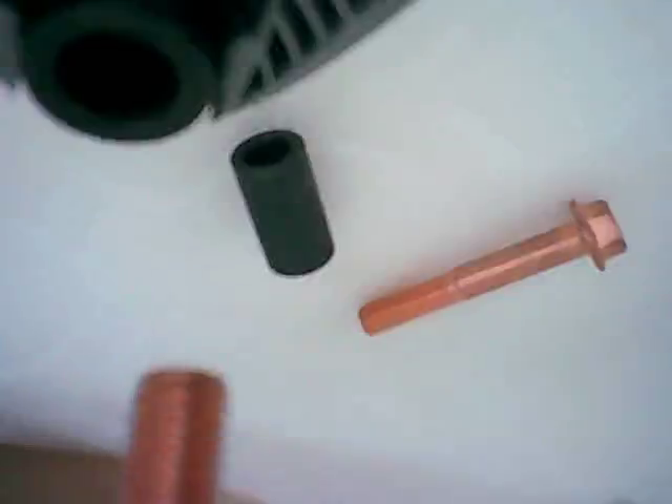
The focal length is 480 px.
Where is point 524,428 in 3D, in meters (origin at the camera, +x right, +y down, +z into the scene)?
(0.081, 0.077, 0.201)

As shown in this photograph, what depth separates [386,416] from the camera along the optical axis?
210 millimetres

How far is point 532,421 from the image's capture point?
7.90 inches

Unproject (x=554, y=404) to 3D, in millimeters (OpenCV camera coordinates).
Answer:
(94, 67, 201)

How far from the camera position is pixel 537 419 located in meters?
0.200

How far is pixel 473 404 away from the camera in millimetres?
204

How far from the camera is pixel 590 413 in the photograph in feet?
0.651

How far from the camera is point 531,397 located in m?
0.203

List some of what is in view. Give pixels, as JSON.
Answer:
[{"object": "black tubular sleeve", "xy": [109, 74]}]

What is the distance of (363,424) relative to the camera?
21.2 centimetres

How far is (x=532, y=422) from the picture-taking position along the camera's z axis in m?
0.201
